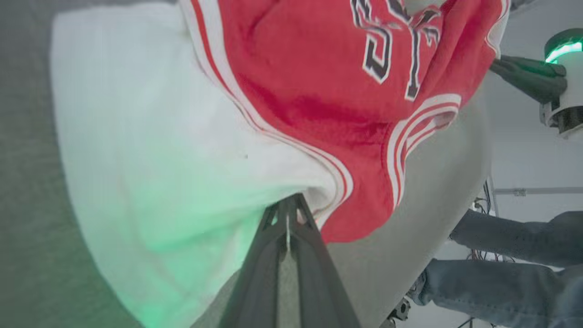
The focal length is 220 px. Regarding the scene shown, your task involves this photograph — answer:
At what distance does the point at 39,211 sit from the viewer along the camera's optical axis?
84mm

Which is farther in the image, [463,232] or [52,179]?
[463,232]

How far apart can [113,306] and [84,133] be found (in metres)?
0.080

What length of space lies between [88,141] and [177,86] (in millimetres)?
43

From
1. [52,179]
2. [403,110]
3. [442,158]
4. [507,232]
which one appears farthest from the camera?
[507,232]

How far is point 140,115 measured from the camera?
10.0 cm

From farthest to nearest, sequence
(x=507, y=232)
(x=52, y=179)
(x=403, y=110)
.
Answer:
1. (x=507, y=232)
2. (x=403, y=110)
3. (x=52, y=179)

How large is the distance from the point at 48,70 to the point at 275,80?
0.315ft

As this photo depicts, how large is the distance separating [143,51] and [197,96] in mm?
30

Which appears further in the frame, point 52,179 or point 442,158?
point 442,158

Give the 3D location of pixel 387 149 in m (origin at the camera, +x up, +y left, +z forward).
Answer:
(0.007, -0.075, 0.170)

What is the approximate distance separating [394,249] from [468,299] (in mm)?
599

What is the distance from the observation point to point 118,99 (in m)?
0.096

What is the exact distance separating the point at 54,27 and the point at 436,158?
35.2 cm

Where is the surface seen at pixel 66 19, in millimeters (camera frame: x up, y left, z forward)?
(60, 96, 91)

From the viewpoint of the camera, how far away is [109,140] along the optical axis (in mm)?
93

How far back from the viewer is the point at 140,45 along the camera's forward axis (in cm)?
9.8

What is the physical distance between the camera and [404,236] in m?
0.242

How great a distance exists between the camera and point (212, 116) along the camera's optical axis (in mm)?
107

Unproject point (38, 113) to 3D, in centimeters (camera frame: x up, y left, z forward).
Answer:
(1.8, 10.2, 8.6)

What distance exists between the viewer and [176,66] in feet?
0.340

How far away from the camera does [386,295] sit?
0.224 meters

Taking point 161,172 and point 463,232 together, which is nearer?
point 161,172
